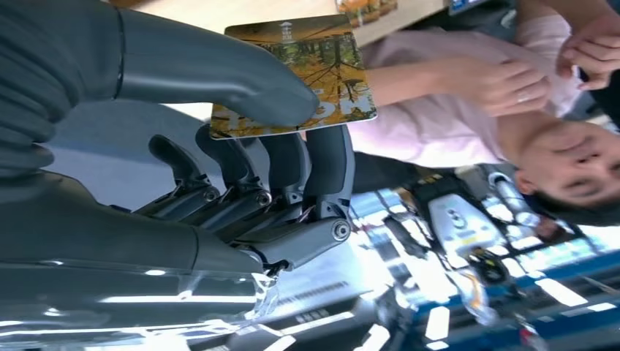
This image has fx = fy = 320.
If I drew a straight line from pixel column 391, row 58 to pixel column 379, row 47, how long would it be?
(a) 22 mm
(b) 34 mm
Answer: b
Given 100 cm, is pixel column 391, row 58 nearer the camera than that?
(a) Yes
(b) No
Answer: a
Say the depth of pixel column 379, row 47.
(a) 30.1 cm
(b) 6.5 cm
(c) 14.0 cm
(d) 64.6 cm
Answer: d
